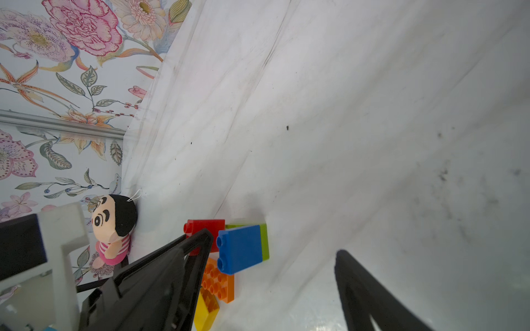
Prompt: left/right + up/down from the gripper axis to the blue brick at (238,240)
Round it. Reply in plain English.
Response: Move 2 cm to the left and 4 cm down.

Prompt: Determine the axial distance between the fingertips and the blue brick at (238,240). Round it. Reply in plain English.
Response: Something like 5 cm.

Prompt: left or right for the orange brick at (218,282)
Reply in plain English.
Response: That's left.

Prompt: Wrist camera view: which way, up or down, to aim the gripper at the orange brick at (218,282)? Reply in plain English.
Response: Shift down.

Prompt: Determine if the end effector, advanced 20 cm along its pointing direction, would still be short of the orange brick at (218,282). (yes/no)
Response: No

